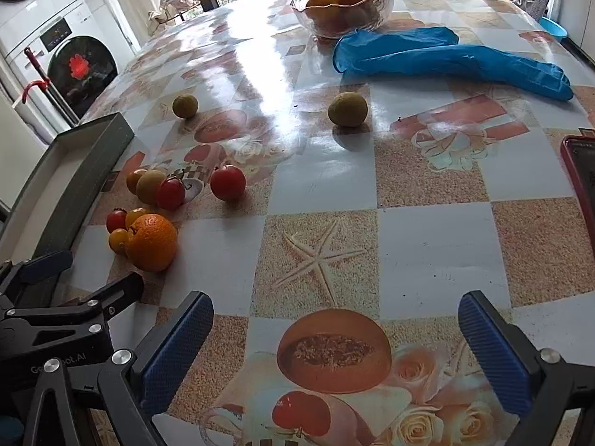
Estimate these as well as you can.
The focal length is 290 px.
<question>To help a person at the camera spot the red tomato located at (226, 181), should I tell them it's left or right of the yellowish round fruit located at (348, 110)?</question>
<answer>left</answer>
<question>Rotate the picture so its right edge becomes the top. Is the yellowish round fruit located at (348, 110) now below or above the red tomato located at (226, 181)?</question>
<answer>above</answer>
